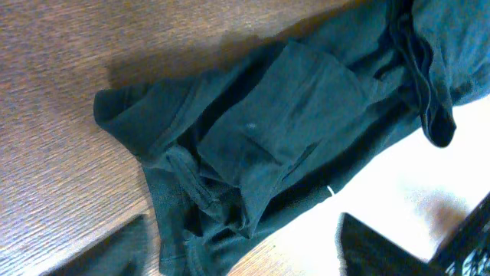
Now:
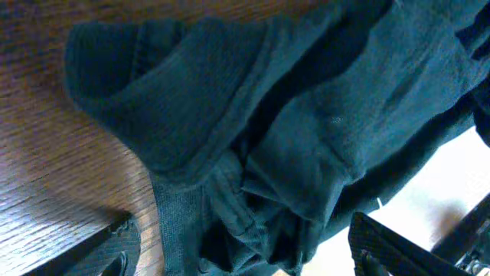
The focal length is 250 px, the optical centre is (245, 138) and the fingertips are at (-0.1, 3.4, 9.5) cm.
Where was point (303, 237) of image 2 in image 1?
[242, 202]
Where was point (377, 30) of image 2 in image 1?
[270, 69]
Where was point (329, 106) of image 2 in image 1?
[245, 118]
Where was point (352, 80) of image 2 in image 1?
[254, 101]
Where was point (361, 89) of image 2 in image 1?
[263, 105]
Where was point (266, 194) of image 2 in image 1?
[216, 177]
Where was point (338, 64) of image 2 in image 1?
[245, 92]
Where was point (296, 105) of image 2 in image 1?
[224, 119]
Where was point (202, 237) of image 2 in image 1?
[184, 216]
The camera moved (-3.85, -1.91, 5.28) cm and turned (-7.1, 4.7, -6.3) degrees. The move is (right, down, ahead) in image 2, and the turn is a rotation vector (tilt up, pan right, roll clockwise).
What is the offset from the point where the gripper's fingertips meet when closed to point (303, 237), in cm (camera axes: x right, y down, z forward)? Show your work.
In image 1: (242, 202)
Lens distortion: small
With the camera's turn undone = (242, 202) rotated by (7.1, -4.7, 6.3) degrees = (217, 168)
Parallax in x = 217 - 303 = -86 px
Pixels from centre = 217 - 245 = -28 px
Depth = (focal length * move right - pixels from centre * move ahead) / parallax = (250 * (-3.85) - (-28) * 5.28) / (-86) = (-962.5 - (-147.84)) / (-86) = -814.66 / (-86) = 9.5 cm
Right of the camera = (x - centre x) * depth / focal length = (303 - 245) * 9.5 / 250 = 2.2 cm
Down from the camera = (y - centre y) * depth / focal length = (237 - 138) * 9.5 / 250 = 3.8 cm
From the fingertips = (right, down, depth) - fingertips = (2.2, 3.8, 9.5) - (-0.1, 3.4, 9.5) = (2.3, 0.4, 0.0) cm
Would closing now pinch that exact spot? maybe
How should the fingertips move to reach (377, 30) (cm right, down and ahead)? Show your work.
In image 1: (270, 69)
Lens distortion: small
With the camera's turn undone = (270, 69) rotated by (7.1, -4.7, 6.3) degrees = (259, 37)
Parallax in x = 259 - 377 = -118 px
Pixels from centre = 259 - 245 = 14 px
Depth = (focal length * move right - pixels from centre * move ahead) / parallax = (250 * (-3.85) - 14 * 5.28) / (-118) = (-962.5 - 73.92) / (-118) = -1036.42 / (-118) = 8.8 cm
Right of the camera = (x - centre x) * depth / focal length = (377 - 245) * 8.8 / 250 = 4.6 cm
Down from the camera = (y - centre y) * depth / focal length = (30 - 138) * 8.8 / 250 = -3.8 cm
From the fingertips = (right, down, depth) - fingertips = (4.6, -3.8, 8.8) - (-0.1, 3.4, 9.5) = (4.7, -7.2, -0.7) cm
Would closing now pinch that exact spot? no
